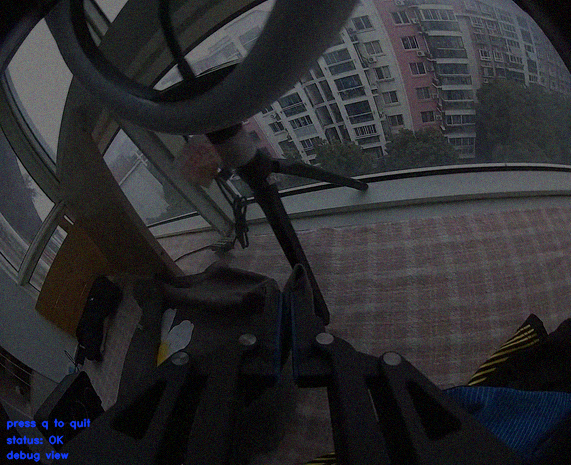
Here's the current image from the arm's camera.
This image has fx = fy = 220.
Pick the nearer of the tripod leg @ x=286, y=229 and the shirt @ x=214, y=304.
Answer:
The tripod leg
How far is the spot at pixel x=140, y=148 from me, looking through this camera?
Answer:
Around 272 mm
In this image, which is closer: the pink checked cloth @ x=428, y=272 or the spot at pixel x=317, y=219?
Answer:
The pink checked cloth @ x=428, y=272
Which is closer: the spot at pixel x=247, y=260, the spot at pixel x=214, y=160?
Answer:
The spot at pixel x=214, y=160
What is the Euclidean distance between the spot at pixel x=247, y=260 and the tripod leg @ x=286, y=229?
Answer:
Around 173 mm
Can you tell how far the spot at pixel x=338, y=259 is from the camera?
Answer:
Around 275 mm
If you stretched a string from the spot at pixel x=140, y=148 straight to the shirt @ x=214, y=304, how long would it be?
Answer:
Around 274 mm
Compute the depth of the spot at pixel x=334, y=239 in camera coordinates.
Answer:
Around 296 mm
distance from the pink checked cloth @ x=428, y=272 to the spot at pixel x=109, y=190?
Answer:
Around 487 mm
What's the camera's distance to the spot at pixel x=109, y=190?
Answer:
Around 285 mm
